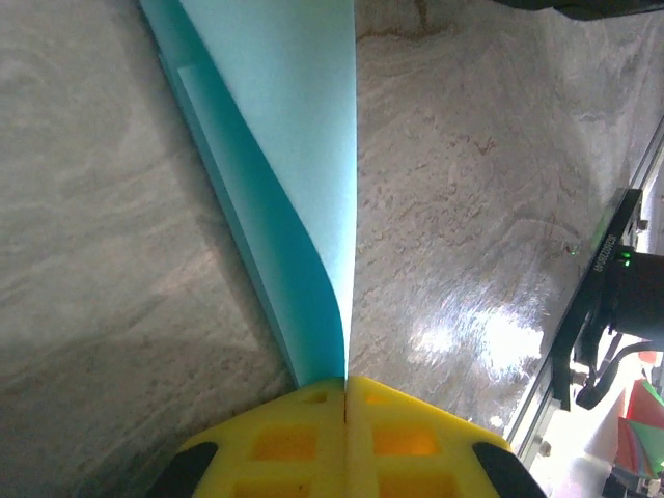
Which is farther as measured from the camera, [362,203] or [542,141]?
[542,141]

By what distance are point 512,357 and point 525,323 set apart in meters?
0.02

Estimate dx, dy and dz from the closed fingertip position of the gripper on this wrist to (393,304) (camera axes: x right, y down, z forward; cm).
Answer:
(1.4, -2.0, 1.7)

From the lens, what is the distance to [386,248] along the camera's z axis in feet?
0.34

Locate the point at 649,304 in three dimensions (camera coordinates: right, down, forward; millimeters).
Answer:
(210, 37, 270)

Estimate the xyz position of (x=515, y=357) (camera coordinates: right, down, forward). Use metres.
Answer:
(0.086, 0.052, 0.196)

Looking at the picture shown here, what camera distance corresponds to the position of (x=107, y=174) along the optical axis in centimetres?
5.4

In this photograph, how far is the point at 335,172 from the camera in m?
0.08

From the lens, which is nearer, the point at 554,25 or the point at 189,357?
the point at 189,357

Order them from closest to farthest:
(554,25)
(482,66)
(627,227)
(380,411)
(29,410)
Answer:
(29,410) → (380,411) → (482,66) → (554,25) → (627,227)

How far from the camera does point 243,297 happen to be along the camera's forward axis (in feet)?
0.24

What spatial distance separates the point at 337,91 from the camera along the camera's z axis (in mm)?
74

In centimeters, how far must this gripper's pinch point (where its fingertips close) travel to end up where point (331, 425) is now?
2.4

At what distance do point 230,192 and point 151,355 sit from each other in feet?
0.09

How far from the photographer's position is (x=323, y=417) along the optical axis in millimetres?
72

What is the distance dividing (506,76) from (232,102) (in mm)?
111

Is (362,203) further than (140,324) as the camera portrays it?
Yes

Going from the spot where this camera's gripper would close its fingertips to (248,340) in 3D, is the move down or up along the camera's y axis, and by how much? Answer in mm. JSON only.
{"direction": "up", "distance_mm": 18}

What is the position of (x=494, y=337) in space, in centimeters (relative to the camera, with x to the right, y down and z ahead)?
(6.6, 3.7, 16.9)

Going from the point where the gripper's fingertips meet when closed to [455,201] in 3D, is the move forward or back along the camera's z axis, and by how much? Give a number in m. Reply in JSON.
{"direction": "forward", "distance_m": 0.032}

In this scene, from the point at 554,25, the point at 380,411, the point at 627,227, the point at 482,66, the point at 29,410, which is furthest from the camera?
the point at 627,227

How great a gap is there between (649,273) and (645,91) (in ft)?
0.51

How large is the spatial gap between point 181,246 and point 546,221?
0.18 metres

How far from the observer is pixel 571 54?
18.0cm

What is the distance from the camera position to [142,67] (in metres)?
0.06

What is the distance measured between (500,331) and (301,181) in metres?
0.14

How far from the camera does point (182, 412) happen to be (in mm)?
68
